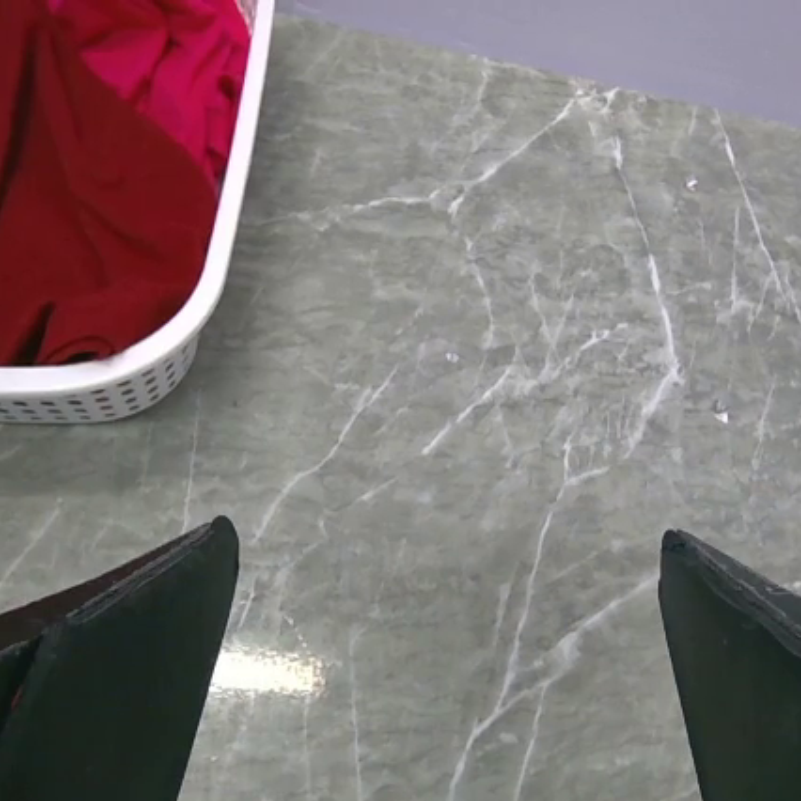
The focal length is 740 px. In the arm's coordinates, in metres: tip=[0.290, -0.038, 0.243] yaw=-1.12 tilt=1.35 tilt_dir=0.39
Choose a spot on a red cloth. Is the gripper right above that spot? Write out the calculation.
Red cloth: pixel (46, 220)
Spot straight below the gripper: (348, 704)
Error right in the picture ≈ -0.169 m
Error up in the picture ≈ 0.208 m
Picture right, in the arm's axes = (cos(yaw), sin(yaw)) = (cos(-1.12), sin(-1.12)) = (0.436, -0.900)
Picture up, in the arm's axes = (-sin(yaw), cos(yaw)) = (0.900, 0.436)
Move = error right × picture right + error up × picture up = -0.169 × (0.436, -0.900) + 0.208 × (0.900, 0.436) = (0.114, 0.243) m
New position = tip + move = (0.290, -0.038) + (0.114, 0.243) = (0.404, 0.205) m
Length of the move = √(0.114² + 0.243²) = 0.268 m
Lined up (within 0.02 m)? 0.268 ≥ 0.02, so no
